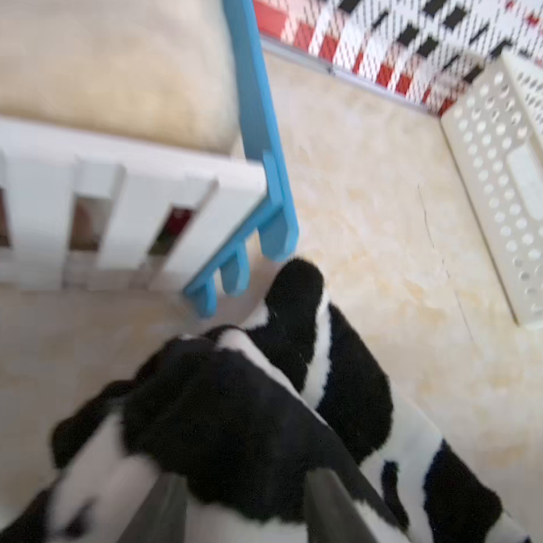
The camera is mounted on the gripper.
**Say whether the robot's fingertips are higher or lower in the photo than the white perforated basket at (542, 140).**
Lower.

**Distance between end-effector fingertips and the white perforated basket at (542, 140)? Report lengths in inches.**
16 inches.

